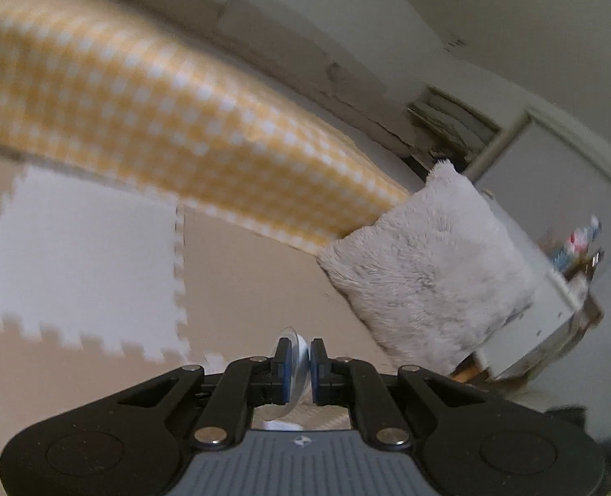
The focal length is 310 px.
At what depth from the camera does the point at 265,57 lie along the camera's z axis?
127.6 cm

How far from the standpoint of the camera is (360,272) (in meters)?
0.599

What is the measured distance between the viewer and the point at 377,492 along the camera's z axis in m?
0.040

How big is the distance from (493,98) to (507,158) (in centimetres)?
44.0

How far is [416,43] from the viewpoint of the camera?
170.5 centimetres

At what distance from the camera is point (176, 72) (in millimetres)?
344

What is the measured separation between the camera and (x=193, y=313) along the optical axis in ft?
1.193

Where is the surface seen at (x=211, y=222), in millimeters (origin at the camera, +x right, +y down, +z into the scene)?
(-166, -46, 532)

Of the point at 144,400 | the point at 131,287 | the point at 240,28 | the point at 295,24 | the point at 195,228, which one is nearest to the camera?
the point at 144,400

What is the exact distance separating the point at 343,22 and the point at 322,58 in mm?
304

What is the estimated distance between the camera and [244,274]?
48.4 centimetres

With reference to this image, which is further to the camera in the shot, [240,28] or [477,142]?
[477,142]

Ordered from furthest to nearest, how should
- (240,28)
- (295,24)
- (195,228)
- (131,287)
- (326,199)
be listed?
(295,24) → (240,28) → (326,199) → (195,228) → (131,287)

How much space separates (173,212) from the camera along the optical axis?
18.93 inches

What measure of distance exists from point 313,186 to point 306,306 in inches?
8.34

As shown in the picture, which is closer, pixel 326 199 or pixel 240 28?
pixel 326 199

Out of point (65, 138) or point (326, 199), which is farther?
point (326, 199)

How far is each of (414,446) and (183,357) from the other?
1.016 feet

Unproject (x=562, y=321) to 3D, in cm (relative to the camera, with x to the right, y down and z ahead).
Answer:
(54.3, 13.9, 46.4)

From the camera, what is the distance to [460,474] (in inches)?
1.60

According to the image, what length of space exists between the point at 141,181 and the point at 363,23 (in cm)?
184.8

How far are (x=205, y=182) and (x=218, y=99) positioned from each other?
0.147 m

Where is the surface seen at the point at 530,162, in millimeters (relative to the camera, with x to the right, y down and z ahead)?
(1234, -500, 1318)
